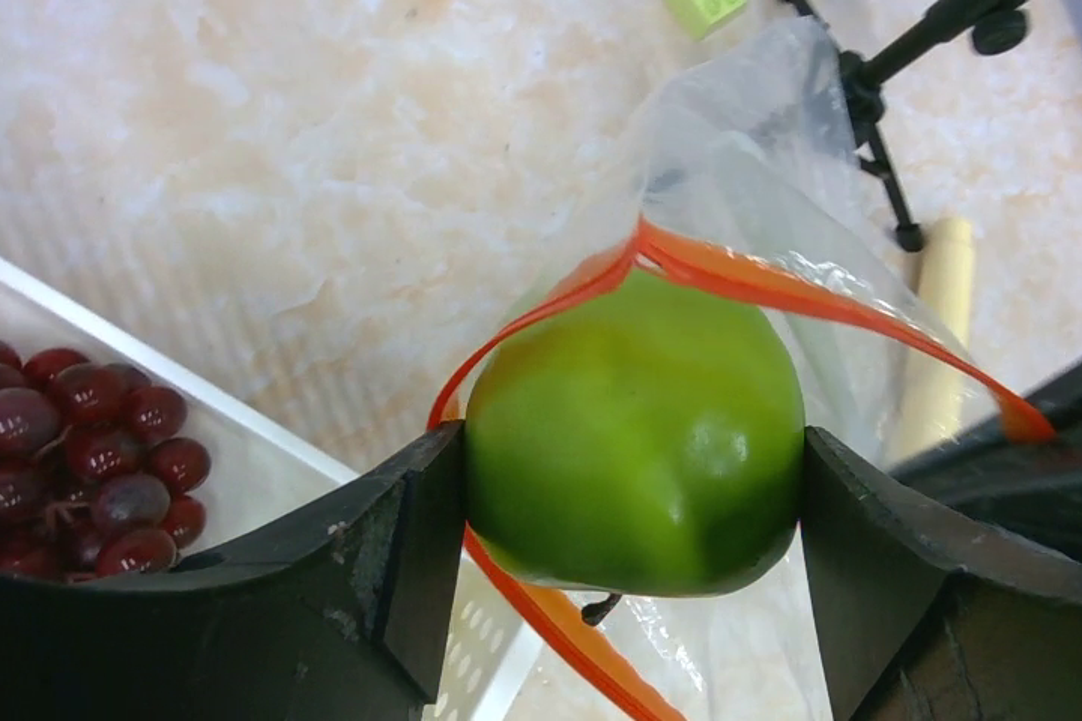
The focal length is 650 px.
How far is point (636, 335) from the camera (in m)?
0.124
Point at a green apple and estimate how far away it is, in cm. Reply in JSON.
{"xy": [636, 421], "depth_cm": 11.6}
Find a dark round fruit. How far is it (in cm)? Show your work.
Location: (181, 461)
Edges: (161, 443), (200, 482)
Size in pixels = sqrt((200 - 161)**2 + (482 - 443)**2) = 55 px
Physical size ~ 1.9 cm
Distance from the camera = focal length * physical size / size in pixels = 650 * 1.9 / 55 = 22.5 cm
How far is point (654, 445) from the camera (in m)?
0.115
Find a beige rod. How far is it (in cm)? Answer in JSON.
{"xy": [955, 269], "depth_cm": 41.5}
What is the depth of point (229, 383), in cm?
27.1
